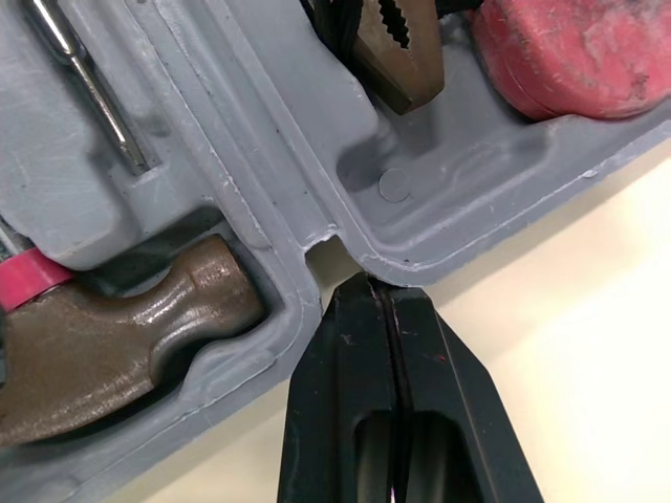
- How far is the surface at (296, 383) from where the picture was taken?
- roughly 63 mm
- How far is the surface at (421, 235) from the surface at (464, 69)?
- roughly 52 mm
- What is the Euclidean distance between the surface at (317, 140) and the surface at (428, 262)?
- roughly 35 mm
